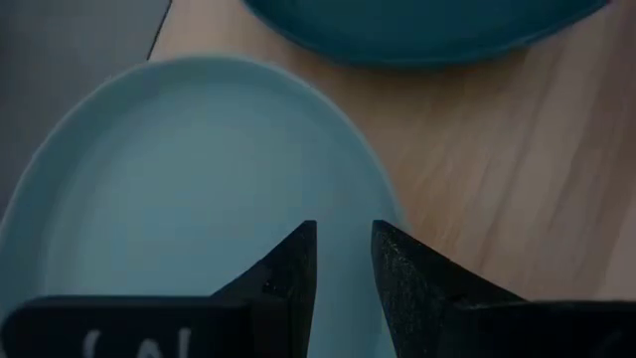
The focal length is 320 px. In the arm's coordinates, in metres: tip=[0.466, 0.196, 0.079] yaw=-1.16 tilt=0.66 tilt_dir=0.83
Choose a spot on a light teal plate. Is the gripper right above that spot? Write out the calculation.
Light teal plate: at (189, 189)
Spot straight below the gripper: (368, 243)
Error right in the image ≈ -0.094 m
Error up in the image ≈ 0.030 m
Image right, in the arm's axes = (cos(yaw), sin(yaw)) = (cos(-1.16), sin(-1.16)) = (0.399, -0.917)
Image up, in the arm's axes = (-sin(yaw), cos(yaw)) = (0.917, 0.399)
Move = error right × image right + error up × image up = -0.094 × (0.399, -0.917) + 0.030 × (0.917, 0.399) = (-0.010, 0.098) m
Target = tip + move = (0.466, 0.196) + (-0.010, 0.098) = (0.456, 0.294) m
Distance to move = √((-0.010)² + 0.098²) = 0.099 m
Lined up (within 0.02 m)? 0.099 ≥ 0.02, so no
